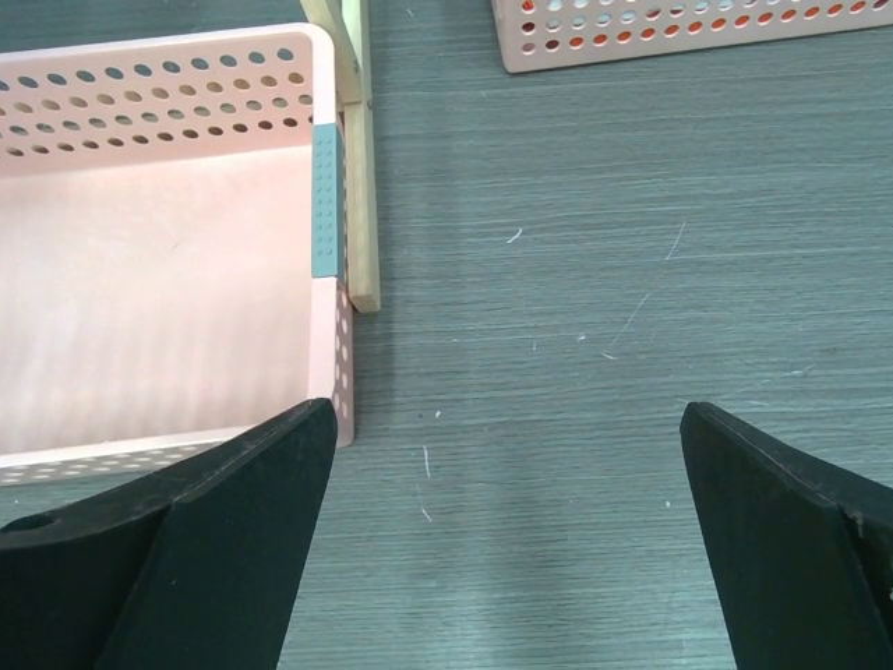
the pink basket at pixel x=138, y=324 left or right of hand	Left.
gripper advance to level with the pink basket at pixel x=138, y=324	14 cm.
